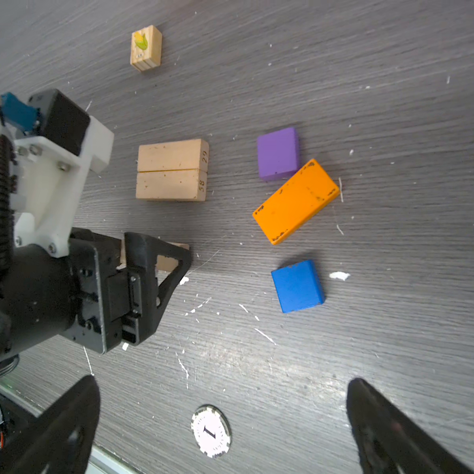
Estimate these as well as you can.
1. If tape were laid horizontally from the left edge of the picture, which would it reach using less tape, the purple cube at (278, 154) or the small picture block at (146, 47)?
the small picture block
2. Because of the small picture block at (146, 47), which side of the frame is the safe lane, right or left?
right
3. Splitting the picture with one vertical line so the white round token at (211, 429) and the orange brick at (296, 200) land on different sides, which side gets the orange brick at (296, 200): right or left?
right
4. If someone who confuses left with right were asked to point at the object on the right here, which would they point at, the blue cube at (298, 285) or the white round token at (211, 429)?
the white round token
